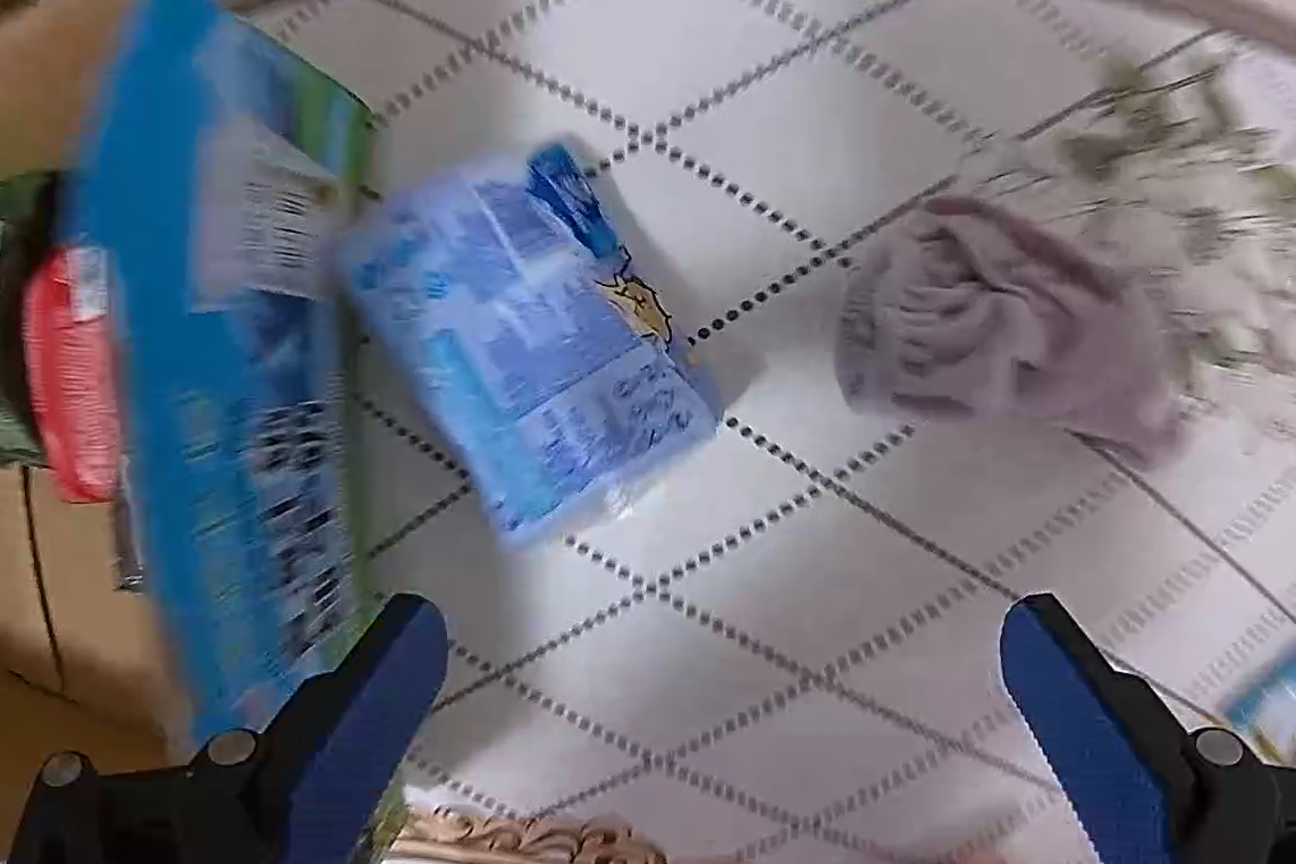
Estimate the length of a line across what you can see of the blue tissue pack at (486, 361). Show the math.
Actual size: about 5.1 cm
Edges: (416, 398), (610, 297)
Size in the image = sqrt((610 - 416)^2 + (398 - 297)^2) = 219 px
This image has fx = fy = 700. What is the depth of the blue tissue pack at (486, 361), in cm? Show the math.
Distance = focal length * actual size / size in the image = 700 * 5.1 / 219 = 16.3 cm
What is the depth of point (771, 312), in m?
0.183
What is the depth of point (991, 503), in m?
0.191
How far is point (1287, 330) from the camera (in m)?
0.188
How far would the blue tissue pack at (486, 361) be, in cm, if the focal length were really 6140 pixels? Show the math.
Distance = focal length * actual size / size in the image = 6140 * 5.1 / 219 = 143.0 cm
